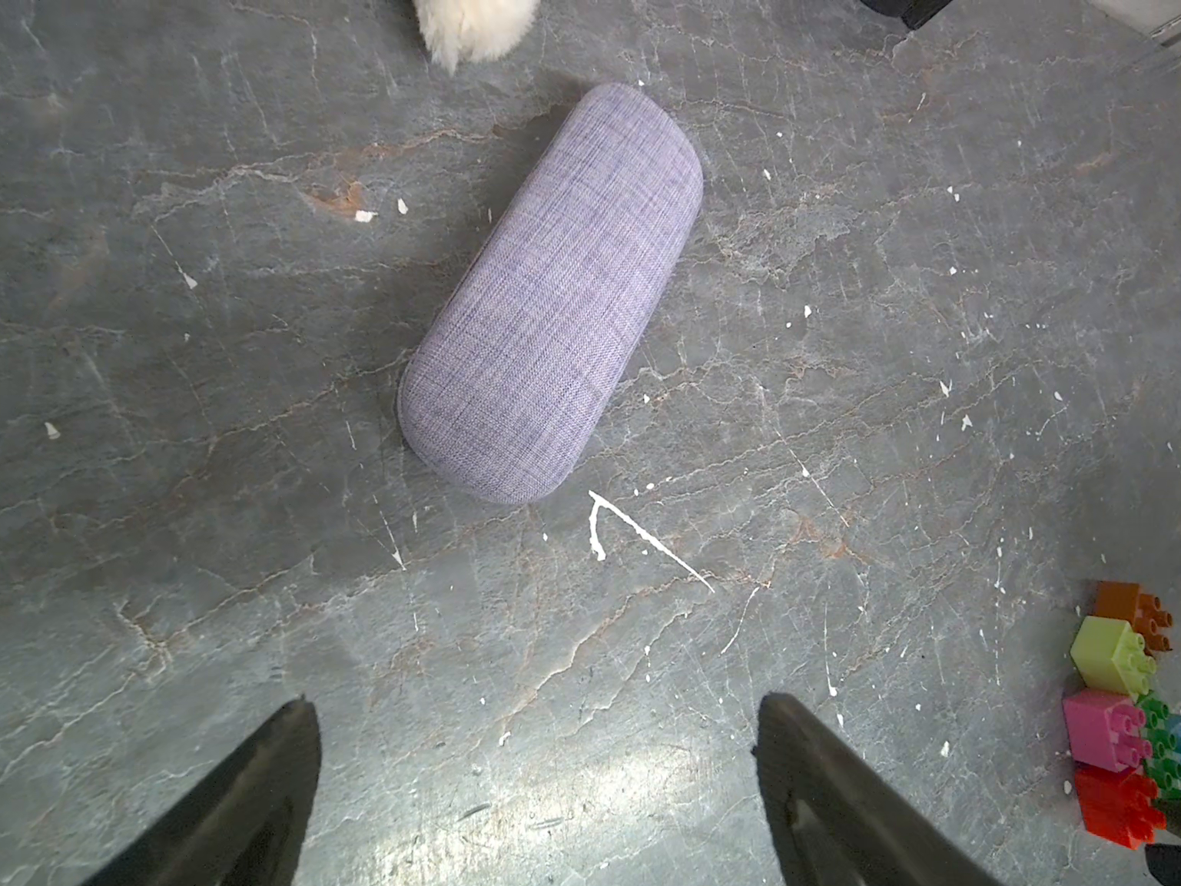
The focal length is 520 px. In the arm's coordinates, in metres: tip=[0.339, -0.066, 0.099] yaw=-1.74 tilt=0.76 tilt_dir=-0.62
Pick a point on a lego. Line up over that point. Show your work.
Lego: at (1113, 717)
Going straight down, the gripper lands at: (442, 653)
Gap right in the image: about 0.376 m
Gap up in the image: about -0.057 m
Image right, in the arm's axes = (cos(yaw), sin(yaw)) = (cos(-1.74), sin(-1.74)) = (-0.168, -0.986)
Image up, in the arm's axes = (-sin(yaw), cos(yaw)) = (0.986, -0.168)
Move = gap right * image right + gap up * image up = 0.376 * (-0.168, -0.986) + (-0.057) * (0.986, -0.168) = (-0.119, -0.361) m
New position = tip + move = (0.339, -0.066) + (-0.119, -0.361) = (0.220, -0.427) m
Length of the move = sqrt((-0.119)^2 + (-0.361)^2) = 0.380 m
Lined up before moving (within 0.02 m)? 0.380 >= 0.02, so no
